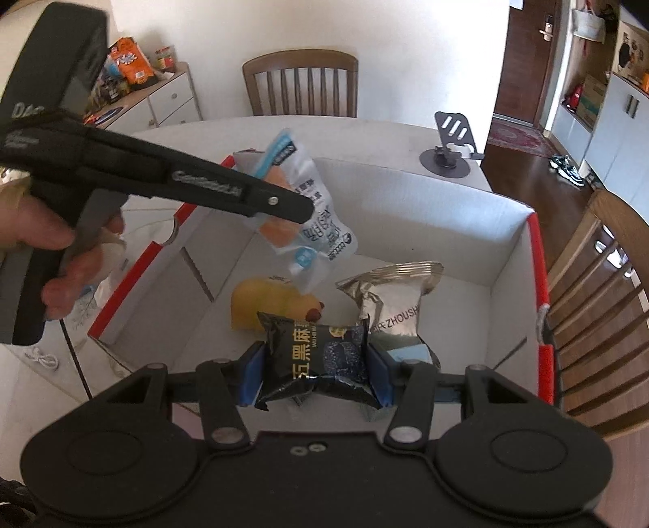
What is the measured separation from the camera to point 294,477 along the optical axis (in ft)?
0.147

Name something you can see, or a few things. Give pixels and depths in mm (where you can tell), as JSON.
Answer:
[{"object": "black snack packet", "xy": [321, 362], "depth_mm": 126}, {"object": "yellow toy", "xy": [264, 303], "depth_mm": 240}, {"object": "silver packet", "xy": [390, 297], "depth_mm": 231}, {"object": "white cable", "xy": [41, 358]}, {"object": "grey phone stand", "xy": [454, 139], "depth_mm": 364}]

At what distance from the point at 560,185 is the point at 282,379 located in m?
2.416

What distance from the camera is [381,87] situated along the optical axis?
1.001 m

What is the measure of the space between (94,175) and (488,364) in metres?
0.292

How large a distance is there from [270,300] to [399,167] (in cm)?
30.1

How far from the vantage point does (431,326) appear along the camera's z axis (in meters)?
0.263

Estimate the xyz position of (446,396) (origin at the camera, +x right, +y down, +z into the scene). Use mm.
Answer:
(39, 36, 81)

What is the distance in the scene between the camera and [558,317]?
56.7cm

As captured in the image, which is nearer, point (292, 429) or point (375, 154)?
point (292, 429)

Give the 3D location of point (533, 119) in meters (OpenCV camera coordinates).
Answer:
(2.104, -1.559, 2.098)

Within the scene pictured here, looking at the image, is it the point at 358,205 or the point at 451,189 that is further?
the point at 358,205

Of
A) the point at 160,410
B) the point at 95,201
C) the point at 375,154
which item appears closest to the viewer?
the point at 160,410

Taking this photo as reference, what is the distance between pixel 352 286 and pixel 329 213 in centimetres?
6.4

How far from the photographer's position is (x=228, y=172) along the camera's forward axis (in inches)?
4.40

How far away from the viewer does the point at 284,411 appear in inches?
8.89

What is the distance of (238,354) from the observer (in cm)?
25.7

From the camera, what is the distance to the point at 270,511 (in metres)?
0.037
